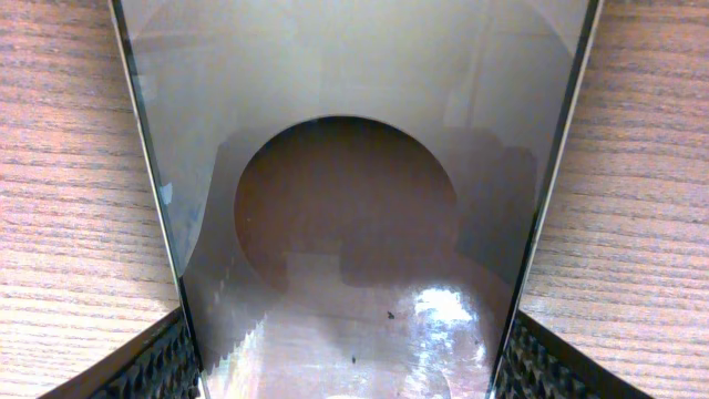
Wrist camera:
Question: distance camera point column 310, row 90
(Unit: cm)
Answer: 7.1 centimeters

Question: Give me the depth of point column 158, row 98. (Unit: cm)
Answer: 7.2 centimeters

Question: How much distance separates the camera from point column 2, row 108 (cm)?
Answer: 7.5 centimeters

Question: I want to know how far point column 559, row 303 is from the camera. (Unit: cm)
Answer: 9.2 centimeters

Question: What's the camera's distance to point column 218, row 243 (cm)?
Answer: 8.3 centimeters

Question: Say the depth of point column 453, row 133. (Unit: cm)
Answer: 7.3 centimeters

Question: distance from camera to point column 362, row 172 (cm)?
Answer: 7.6 centimeters

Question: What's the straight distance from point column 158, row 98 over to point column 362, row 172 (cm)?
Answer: 4.4 centimeters

